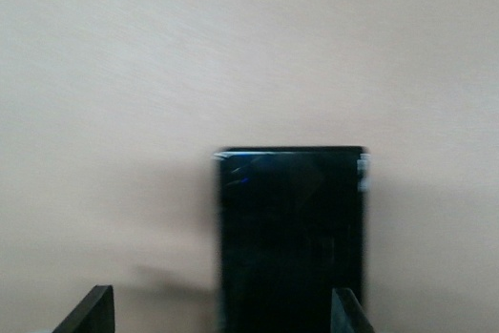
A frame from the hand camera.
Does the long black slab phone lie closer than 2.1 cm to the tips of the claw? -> no
